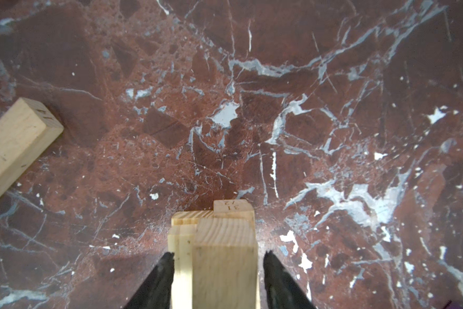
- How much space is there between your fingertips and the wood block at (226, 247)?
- 0.025 metres in a straight line.
